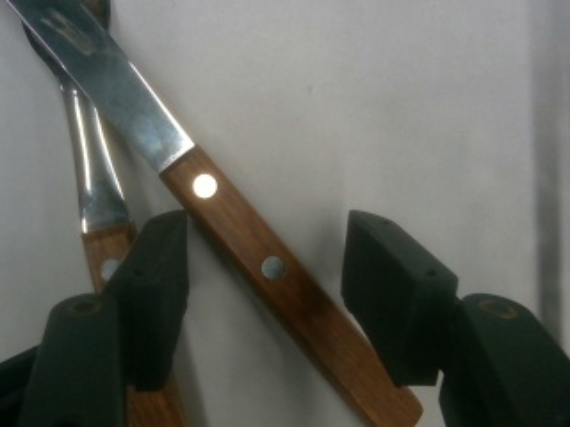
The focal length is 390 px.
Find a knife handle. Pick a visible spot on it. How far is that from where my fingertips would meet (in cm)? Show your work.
Where the fingertips would meet: at (261, 236), depth ≈ 11.2 cm
Knife handle: at (316, 324), depth ≈ 10.4 cm
Ahead = object depth − fingertip depth = 10.4 − 11.2 = -0.8 cm
Right of the fingertips ≈ 1.4 cm
Down from the fingertips ≈ 2.3 cm
Total distance = √(ahead² + right² + down²) = √((-0.8)² + 1.4² + 2.3²) = 2.8 cm
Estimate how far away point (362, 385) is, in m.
0.106
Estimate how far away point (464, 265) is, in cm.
11.7
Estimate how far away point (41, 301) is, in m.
0.110
